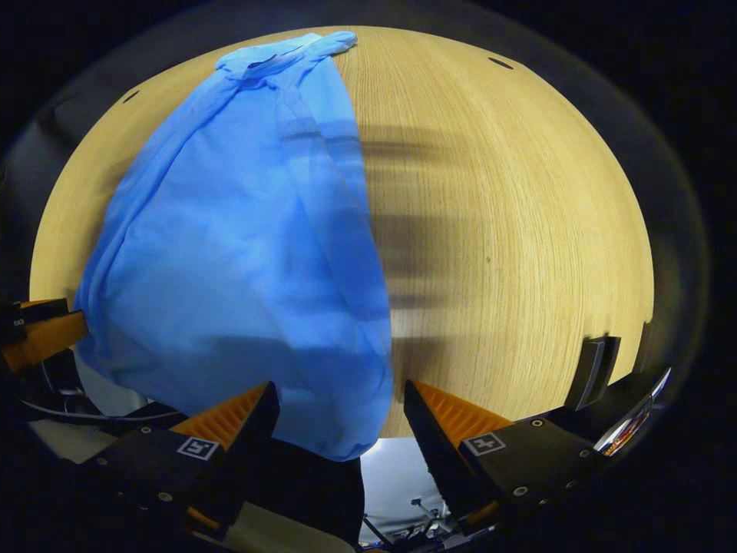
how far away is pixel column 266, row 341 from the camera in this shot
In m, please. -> 0.139 metres
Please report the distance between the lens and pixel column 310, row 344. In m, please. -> 0.139 metres
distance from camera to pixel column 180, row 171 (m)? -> 0.145 metres
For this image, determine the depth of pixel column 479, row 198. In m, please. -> 0.164 metres
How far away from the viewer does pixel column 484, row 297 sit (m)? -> 0.154 metres
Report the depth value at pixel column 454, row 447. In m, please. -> 0.071 metres
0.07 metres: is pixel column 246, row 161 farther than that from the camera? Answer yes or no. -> yes
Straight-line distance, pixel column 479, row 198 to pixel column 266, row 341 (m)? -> 0.186 metres
